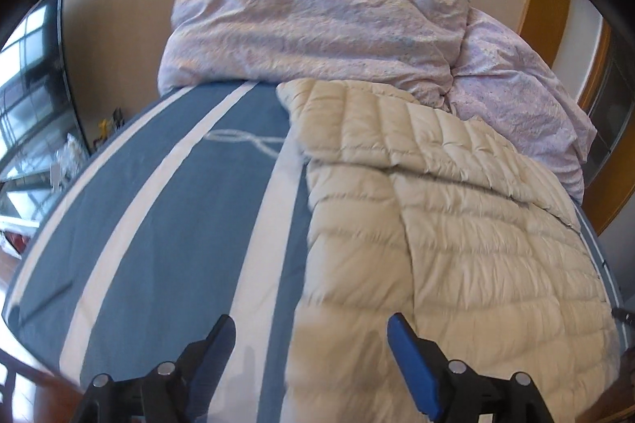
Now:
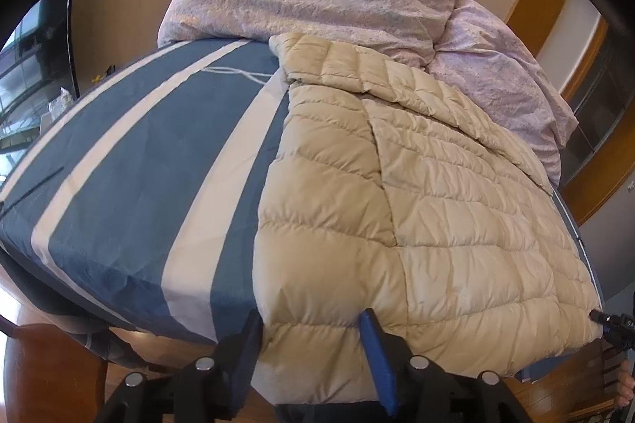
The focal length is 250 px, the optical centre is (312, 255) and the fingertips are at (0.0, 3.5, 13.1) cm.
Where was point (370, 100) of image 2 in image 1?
[399, 175]
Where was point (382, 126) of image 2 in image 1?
[416, 225]
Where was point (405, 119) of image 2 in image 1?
[438, 198]
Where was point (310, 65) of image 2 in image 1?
[327, 135]
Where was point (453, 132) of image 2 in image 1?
[487, 200]
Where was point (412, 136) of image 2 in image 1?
[447, 228]
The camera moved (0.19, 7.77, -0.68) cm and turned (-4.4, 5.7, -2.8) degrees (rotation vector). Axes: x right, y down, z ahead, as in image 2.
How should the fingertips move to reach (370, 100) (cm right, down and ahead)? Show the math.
In image 1: (399, 175)
Lens distortion: too large to triangulate
Estimated depth ≈ 22.7 cm
Right of the camera ≈ 6.2 cm
Down from the camera ≈ -16.7 cm
Offset = (right, down, depth) − fingertips = (6.2, -16.7, 22.7) − (0.0, 3.5, 13.1) = (6.2, -20.2, 9.6) cm
If I closed now, would that point be between the fingertips? no
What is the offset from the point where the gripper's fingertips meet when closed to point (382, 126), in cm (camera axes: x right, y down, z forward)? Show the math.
In image 1: (416, 225)
Lens distortion: too large to triangulate
Estimated depth ≈ 19.4 cm
Right of the camera ≈ 6.2 cm
Down from the camera ≈ -11.4 cm
Offset = (right, down, depth) − fingertips = (6.2, -11.4, 19.4) − (0.0, 3.5, 13.1) = (6.2, -14.9, 6.3) cm
If I closed now, would that point be between the fingertips? no
